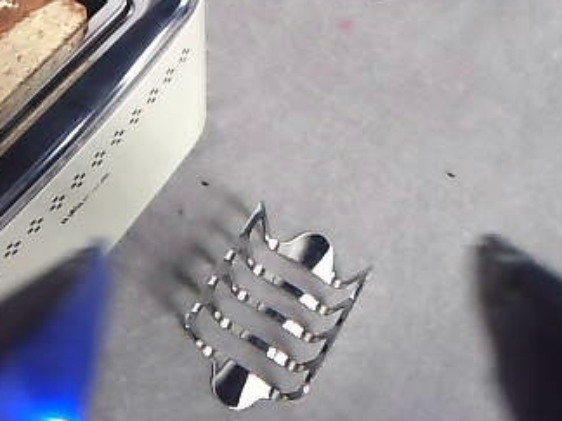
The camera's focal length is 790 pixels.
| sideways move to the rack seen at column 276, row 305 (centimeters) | 1.0 to the left |
